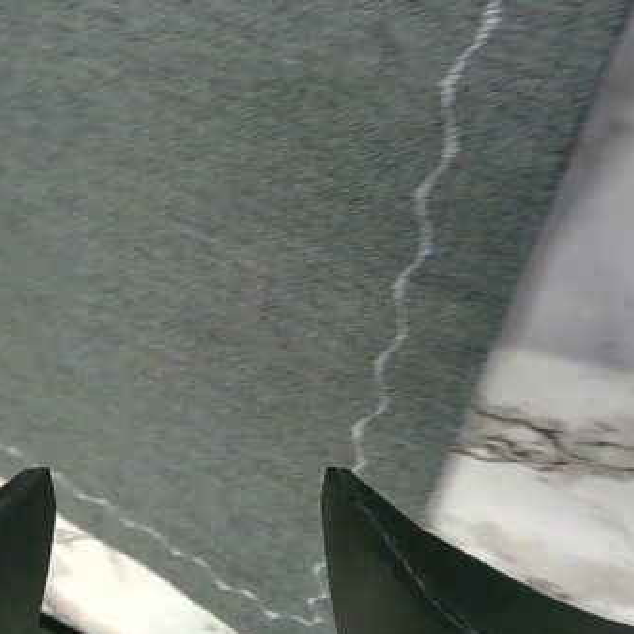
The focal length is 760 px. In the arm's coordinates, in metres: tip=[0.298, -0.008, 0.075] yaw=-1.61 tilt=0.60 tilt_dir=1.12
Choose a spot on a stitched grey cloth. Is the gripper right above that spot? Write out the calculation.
Stitched grey cloth: pixel (161, 211)
Where the gripper would land: (324, 334)
Gap right in the picture ≈ -0.049 m
Gap up in the picture ≈ 0.023 m
Picture right, in the arm's axes = (cos(yaw), sin(yaw)) = (cos(-1.61), sin(-1.61)) = (-0.039, -0.999)
Picture up, in the arm's axes = (-sin(yaw), cos(yaw)) = (0.999, -0.039)
Move = gap right × picture right + gap up × picture up = -0.049 × (-0.039, -0.999) + 0.023 × (0.999, -0.039) = (0.025, 0.048) m
New position = tip + move = (0.298, -0.008) + (0.025, 0.048) = (0.323, 0.040) m
Distance to move = √(0.025² + 0.048²) = 0.054 m
Lined up (within 0.02 m)? 0.054 ≥ 0.02, so no
